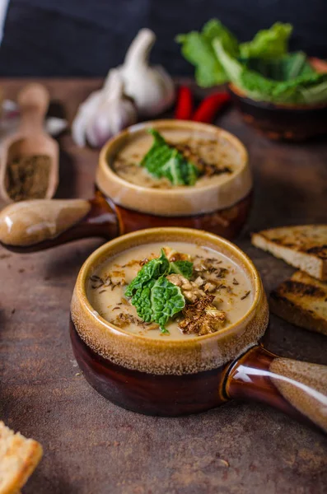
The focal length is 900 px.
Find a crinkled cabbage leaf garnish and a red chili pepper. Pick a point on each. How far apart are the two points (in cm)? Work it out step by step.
Crinkled cabbage leaf garnish: at (158, 291), depth ≈ 55.1 cm
Red chili pepper: at (210, 107), depth ≈ 87.9 cm
Offset in the image plane ≈ 17.1 cm
Depth offset = 87.9 − 55.1 = 32.8 cm
Distance = √(offset in the image plane² + depth offset²) = √(17.1² + 32.8²) = 37.0 cm
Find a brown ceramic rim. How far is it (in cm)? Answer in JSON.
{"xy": [158, 348], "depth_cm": 52.2}
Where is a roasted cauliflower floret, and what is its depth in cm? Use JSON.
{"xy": [202, 317], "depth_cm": 54.4}
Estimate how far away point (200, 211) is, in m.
0.648
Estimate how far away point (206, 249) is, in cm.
60.8
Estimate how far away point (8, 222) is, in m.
0.631
